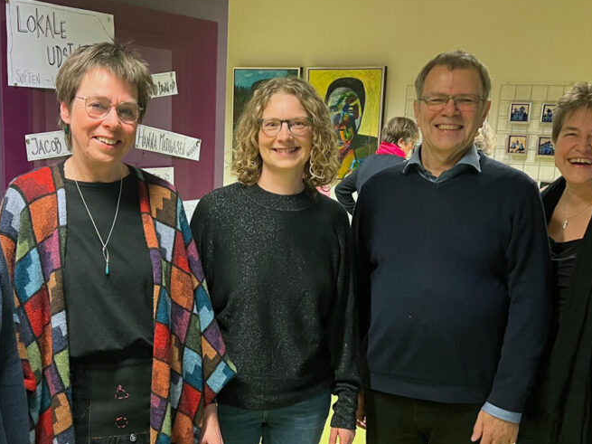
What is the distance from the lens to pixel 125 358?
130 cm

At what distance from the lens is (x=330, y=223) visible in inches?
62.3

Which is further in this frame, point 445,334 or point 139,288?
point 445,334

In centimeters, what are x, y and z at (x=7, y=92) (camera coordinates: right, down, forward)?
(-84, -38, 166)

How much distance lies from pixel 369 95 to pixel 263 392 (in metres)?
4.70

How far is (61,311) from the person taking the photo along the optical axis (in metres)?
1.21

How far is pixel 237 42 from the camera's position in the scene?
21.2 feet

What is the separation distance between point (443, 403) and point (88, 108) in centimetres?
118

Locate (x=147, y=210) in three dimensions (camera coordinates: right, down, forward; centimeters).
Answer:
(-34, -3, 135)

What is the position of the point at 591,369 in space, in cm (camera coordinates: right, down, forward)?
(78, 39, 167)

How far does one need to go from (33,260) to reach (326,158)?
0.77 m

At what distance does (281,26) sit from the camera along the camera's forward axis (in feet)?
20.3

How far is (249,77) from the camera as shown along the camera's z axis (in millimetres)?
6381

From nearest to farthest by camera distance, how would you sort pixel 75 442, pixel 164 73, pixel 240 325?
pixel 75 442 → pixel 240 325 → pixel 164 73

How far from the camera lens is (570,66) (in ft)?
16.9

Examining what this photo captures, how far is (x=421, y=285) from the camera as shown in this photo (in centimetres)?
161

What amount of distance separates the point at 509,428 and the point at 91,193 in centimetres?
120

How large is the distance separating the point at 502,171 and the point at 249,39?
5.18 metres

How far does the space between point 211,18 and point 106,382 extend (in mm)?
1606

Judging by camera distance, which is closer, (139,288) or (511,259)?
(139,288)

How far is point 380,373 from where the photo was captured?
1676 mm

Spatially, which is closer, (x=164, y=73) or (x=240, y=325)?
(x=240, y=325)

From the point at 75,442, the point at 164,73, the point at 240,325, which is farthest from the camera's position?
the point at 164,73
